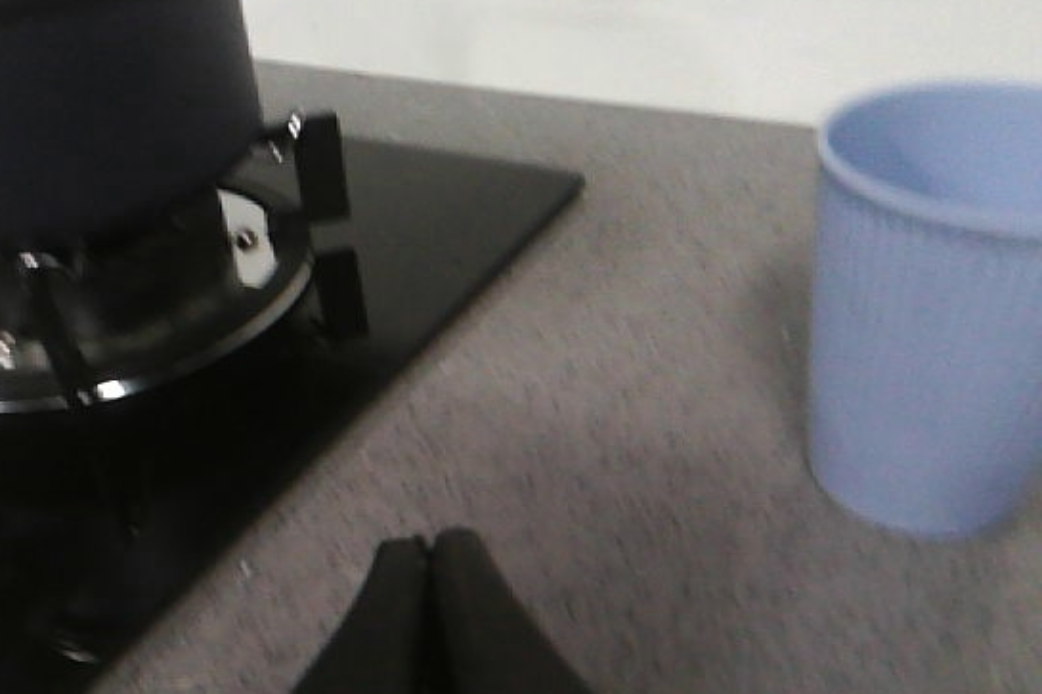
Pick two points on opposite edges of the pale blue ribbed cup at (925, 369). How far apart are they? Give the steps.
Real size: about 12.1 cm
Edge pixels: (925, 85), (925, 536)
Size in the image = 536 - 85 = 451 px
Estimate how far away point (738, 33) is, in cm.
48.6
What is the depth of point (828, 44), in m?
0.468
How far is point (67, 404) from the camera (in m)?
0.326
